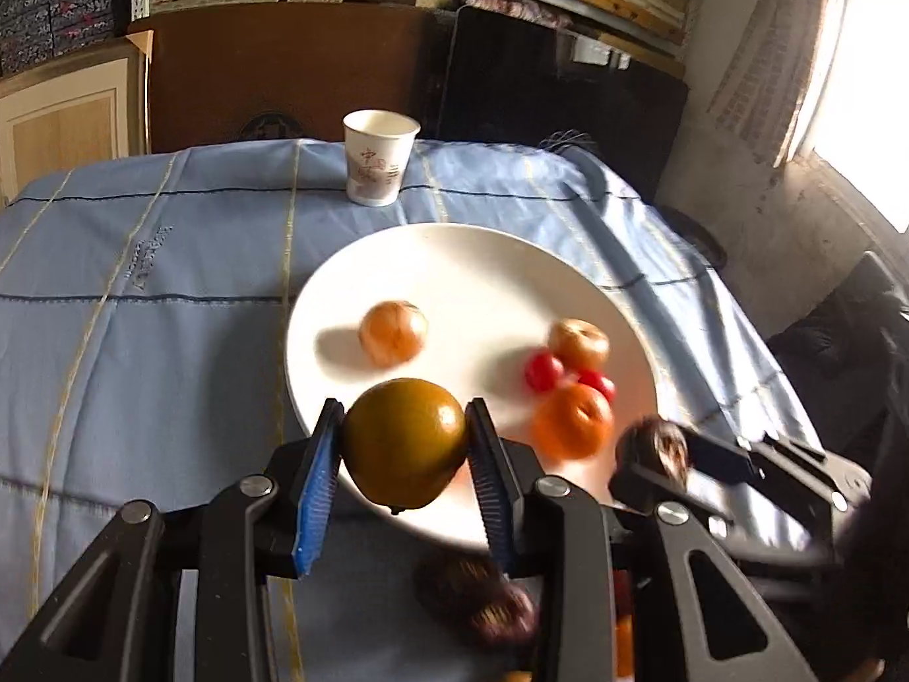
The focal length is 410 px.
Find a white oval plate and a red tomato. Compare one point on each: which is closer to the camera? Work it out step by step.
White oval plate: pixel (487, 291), depth ≈ 32.8 cm
Red tomato: pixel (542, 371), depth ≈ 25.2 cm
Comparison: 25.2 < 32.8
Answer: red tomato
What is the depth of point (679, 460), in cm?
13.1
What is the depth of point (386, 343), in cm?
24.4
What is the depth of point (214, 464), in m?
0.200
